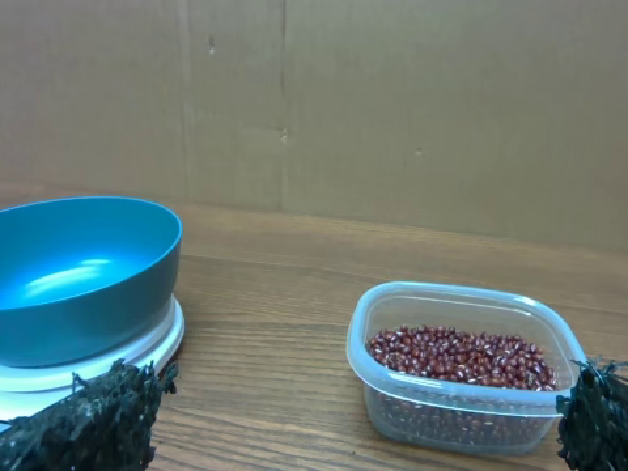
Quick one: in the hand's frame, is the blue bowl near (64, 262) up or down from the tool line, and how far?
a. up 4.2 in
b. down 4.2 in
b
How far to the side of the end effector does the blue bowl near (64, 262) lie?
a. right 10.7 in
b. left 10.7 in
b
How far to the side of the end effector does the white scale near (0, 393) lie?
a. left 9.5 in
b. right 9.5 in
a
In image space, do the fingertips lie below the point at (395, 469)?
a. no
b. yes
a
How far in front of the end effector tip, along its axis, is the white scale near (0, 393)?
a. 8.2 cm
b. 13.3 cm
b
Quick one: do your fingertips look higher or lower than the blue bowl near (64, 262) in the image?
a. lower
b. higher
a
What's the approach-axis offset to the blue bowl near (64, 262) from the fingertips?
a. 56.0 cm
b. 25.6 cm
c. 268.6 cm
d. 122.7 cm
b
